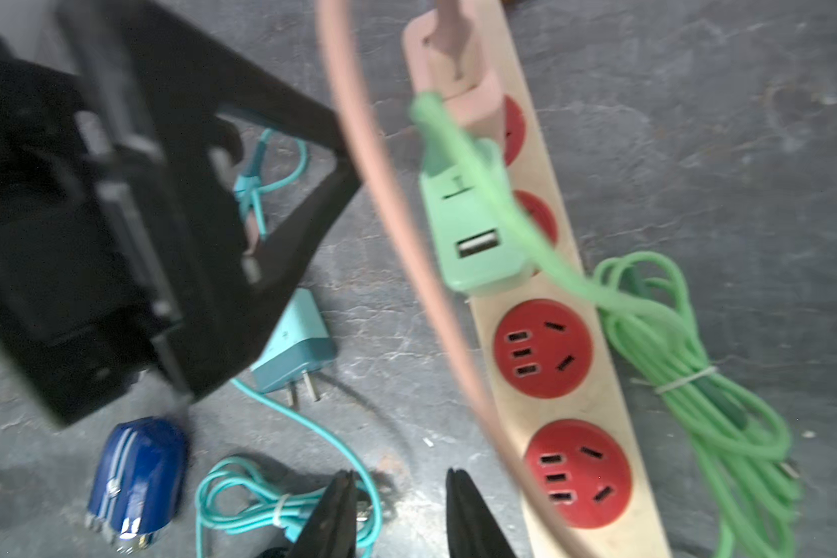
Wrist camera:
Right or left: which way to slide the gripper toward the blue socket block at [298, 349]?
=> left
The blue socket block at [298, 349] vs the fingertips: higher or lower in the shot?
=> higher
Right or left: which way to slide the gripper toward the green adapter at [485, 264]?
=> right
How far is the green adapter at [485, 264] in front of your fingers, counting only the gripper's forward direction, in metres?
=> approx. 0.029 metres
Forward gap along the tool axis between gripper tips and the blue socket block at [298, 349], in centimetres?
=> approx. 8.4 centimetres
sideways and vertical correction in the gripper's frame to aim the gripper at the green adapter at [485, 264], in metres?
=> 0.024 metres right, then 0.052 metres up
